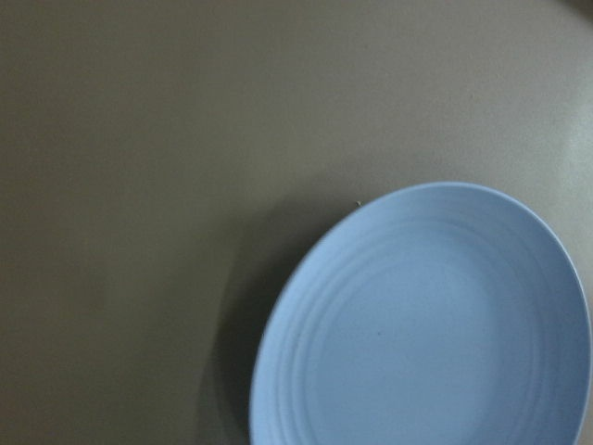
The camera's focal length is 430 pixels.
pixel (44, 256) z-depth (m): 0.210
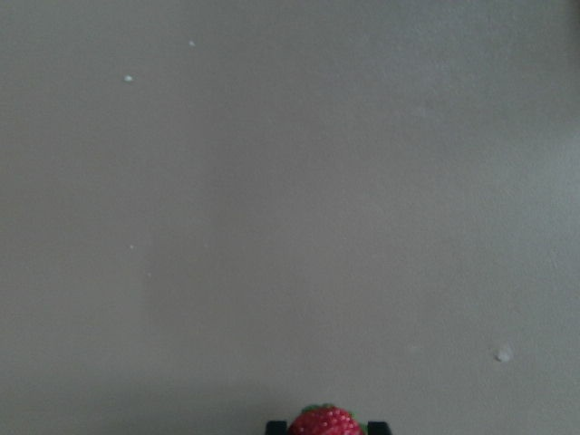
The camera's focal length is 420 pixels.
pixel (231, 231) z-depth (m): 0.175
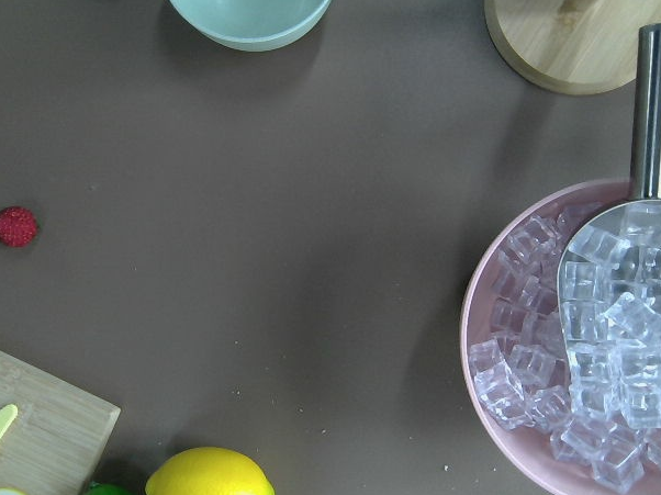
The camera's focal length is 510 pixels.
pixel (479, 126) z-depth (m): 0.407
